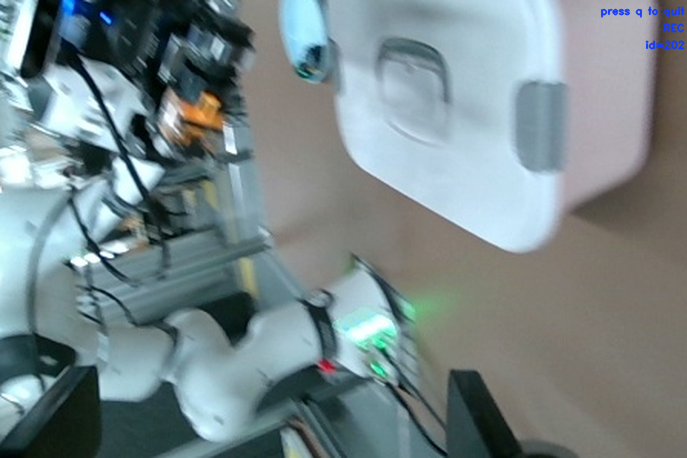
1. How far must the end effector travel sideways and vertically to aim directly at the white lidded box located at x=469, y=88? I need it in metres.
0.132 m right / 0.085 m up.
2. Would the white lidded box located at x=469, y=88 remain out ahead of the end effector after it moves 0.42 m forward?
No.
